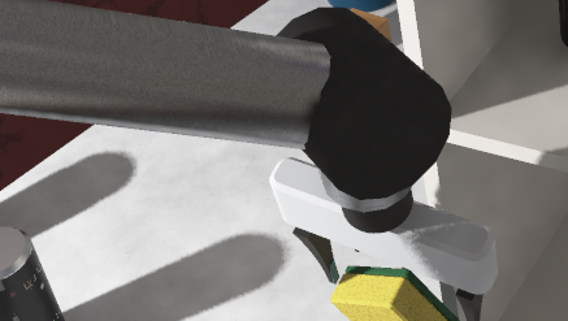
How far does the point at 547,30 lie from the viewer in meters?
0.92

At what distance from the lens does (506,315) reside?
1052 millimetres

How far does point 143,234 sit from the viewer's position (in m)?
1.23

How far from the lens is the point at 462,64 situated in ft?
2.88

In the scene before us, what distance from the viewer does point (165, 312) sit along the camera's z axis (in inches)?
45.06

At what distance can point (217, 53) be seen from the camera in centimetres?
65.5

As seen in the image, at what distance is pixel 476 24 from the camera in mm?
883

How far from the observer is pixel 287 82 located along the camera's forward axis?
0.67 metres
